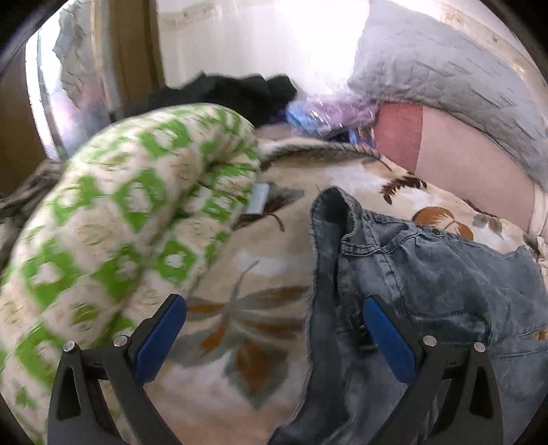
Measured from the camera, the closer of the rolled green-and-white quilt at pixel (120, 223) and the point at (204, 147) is the rolled green-and-white quilt at pixel (120, 223).
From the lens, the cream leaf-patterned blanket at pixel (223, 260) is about 0.23 m away.
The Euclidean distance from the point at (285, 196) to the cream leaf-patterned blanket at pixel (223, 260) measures 0.13 m.
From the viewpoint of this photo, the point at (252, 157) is 0.26 m away.
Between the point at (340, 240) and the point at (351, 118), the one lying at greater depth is the point at (351, 118).
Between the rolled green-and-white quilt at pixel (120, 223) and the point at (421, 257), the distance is 0.26 m.
